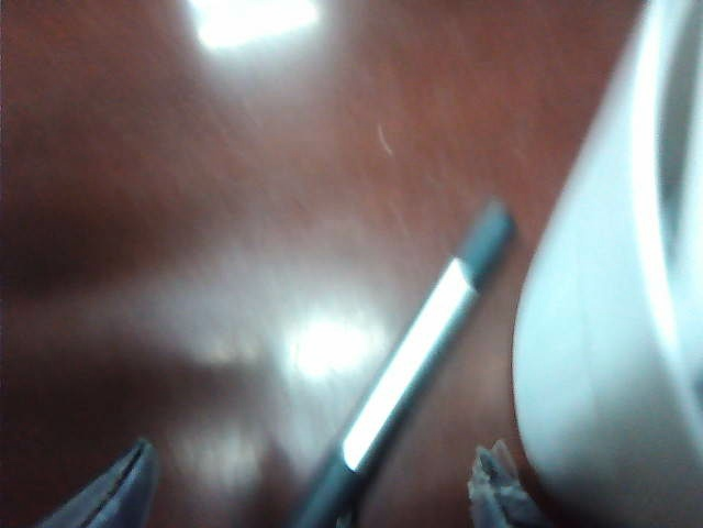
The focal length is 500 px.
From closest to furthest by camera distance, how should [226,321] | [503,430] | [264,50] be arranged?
[503,430]
[226,321]
[264,50]

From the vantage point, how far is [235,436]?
14.1 centimetres

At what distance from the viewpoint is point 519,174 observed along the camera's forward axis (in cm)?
15.3

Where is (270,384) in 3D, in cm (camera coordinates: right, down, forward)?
(-2.5, 3.5, 14.4)

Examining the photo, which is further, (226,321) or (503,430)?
(226,321)

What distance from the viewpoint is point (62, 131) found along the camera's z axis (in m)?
0.19

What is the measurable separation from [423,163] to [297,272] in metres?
0.05

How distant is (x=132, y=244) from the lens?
16.9cm

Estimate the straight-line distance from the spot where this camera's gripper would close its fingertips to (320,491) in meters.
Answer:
0.02

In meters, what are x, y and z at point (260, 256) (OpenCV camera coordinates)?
(-0.031, -0.002, 0.159)

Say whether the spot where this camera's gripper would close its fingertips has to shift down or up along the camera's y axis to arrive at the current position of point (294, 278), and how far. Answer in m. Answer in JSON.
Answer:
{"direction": "up", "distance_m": 0.040}

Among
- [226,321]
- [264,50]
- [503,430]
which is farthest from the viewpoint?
[264,50]

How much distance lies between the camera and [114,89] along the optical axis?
19.4cm

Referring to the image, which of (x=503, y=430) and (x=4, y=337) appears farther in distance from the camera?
(x=4, y=337)

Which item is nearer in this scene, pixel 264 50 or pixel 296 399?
pixel 296 399

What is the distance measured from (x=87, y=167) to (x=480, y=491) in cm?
17.0

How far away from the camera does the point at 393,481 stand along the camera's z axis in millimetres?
130

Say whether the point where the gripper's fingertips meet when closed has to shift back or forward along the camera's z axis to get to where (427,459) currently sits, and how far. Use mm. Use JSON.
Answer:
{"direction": "forward", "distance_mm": 20}

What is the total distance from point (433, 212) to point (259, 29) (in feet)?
0.34

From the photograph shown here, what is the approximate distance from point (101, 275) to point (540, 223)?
141 mm

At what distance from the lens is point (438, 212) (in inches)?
6.03

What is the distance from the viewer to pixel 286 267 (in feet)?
0.51

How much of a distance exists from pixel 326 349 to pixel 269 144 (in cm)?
7.5

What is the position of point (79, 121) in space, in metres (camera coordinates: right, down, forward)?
(-0.106, -0.054, 0.191)

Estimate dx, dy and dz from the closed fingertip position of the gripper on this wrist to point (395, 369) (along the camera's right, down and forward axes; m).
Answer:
(0.019, -0.017, 0.021)

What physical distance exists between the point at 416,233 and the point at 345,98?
2.26 inches

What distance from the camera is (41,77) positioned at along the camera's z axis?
202 mm
